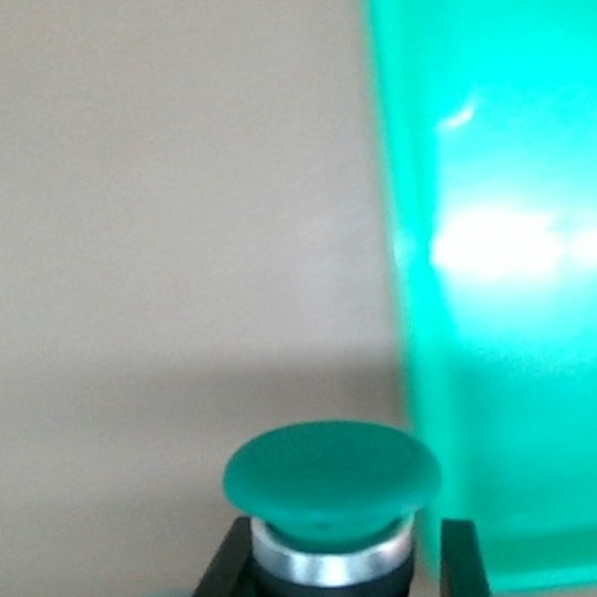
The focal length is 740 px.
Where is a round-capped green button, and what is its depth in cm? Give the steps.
Pixel: (328, 482)
Opposite edges: (224, 487), (436, 487)
Span in the image = 436 - 224 = 212 px
Physical span ≈ 3.6 cm
Distance = focal length · physical span / span in the image = 740 · 3.6 / 212 = 12.6 cm
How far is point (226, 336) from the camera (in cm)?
35.4
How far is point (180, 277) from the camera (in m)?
0.354
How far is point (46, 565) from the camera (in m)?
0.353
